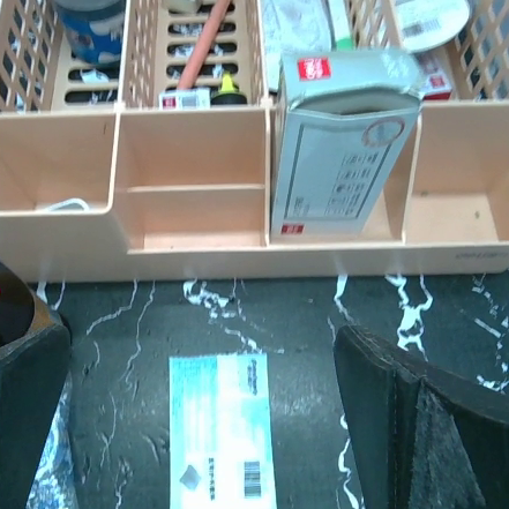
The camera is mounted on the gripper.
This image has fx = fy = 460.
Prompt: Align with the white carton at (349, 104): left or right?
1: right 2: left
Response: 1

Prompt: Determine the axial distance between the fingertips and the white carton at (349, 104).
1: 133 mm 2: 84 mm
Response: 2

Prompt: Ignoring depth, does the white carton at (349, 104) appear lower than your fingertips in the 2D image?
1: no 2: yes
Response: 1

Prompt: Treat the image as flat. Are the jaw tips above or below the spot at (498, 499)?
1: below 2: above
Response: 2

